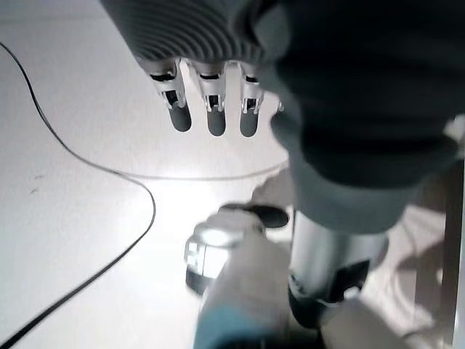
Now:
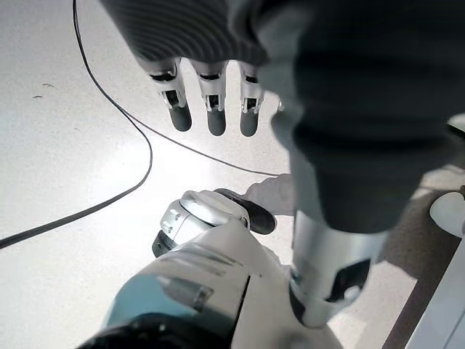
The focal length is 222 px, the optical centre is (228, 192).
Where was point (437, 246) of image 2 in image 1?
[451, 170]
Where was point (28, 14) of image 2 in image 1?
out of view
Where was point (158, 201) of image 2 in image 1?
[174, 238]
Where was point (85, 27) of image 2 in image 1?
[51, 113]
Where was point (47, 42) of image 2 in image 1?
[24, 140]
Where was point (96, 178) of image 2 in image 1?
[112, 241]
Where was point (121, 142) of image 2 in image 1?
[121, 199]
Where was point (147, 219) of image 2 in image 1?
[171, 259]
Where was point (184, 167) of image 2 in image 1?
[185, 198]
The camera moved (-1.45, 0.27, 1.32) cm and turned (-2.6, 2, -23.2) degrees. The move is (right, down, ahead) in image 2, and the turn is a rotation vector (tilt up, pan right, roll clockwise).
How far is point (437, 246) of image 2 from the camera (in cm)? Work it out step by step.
Match in image 1: (451, 170)
Lens distortion: too large to triangulate
Estimated depth ≈ 60.4 cm
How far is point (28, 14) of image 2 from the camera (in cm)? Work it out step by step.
Match in image 1: out of view, so can't triangulate
Estimated depth ≈ 74.9 cm
